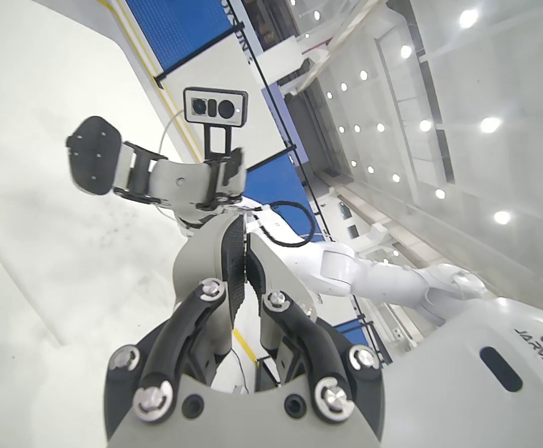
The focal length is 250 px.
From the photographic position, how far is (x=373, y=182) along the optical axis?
1060.8 cm

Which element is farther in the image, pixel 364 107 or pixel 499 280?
pixel 364 107

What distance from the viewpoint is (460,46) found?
6716mm

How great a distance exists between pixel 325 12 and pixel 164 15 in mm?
9686

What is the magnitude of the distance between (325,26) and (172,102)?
370.79 inches

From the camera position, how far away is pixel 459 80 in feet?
23.61

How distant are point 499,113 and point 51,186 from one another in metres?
9.37

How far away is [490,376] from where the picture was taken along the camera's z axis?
331mm

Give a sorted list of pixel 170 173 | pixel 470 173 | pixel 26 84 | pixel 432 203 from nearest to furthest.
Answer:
pixel 170 173, pixel 26 84, pixel 470 173, pixel 432 203

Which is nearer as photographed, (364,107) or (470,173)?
(470,173)

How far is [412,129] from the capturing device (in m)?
9.19

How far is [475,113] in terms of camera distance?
7192 mm

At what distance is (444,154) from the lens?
29.102 ft

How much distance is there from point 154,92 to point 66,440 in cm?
305.5

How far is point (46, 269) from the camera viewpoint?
0.682ft

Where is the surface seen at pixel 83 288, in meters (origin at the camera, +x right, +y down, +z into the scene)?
(-0.204, 0.069, 0.240)

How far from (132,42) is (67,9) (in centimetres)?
96.0

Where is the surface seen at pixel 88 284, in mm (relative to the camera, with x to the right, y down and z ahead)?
(-205, 68, 249)

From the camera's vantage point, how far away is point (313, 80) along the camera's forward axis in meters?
10.37

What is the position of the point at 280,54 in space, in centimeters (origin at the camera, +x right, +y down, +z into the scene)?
(33.2, -656.0, 966.8)

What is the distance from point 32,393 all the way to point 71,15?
2628 millimetres

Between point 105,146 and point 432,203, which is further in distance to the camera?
point 432,203

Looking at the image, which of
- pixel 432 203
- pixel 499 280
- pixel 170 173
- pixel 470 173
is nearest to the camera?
pixel 170 173
